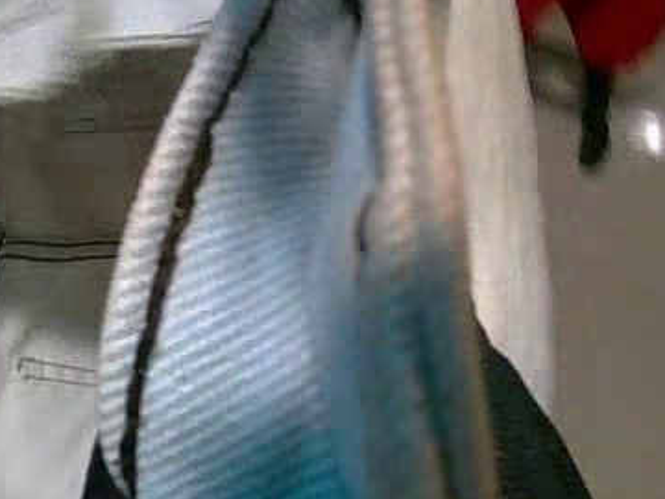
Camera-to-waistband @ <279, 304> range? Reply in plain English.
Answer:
The waistband @ <279, 304> lies at roughly 6.1 centimeters from the camera.
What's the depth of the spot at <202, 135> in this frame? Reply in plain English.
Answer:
The camera sees the spot at <202, 135> at a depth of 6.0 centimeters.
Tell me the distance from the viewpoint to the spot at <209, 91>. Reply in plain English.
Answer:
The estimated depth of the spot at <209, 91> from the camera is 6.0 centimeters.
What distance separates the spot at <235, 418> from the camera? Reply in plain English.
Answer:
Along the camera's viewing axis, the spot at <235, 418> is 6.0 centimeters out.
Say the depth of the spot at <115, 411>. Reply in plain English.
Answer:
Relative to the camera, the spot at <115, 411> sits at a depth of 5.9 centimeters.
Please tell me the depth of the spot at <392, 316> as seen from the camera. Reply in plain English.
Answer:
Looking through the camera, the spot at <392, 316> is about 6.1 centimeters away.
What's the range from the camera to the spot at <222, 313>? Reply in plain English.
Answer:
The range from the camera to the spot at <222, 313> is 6.0 centimeters.
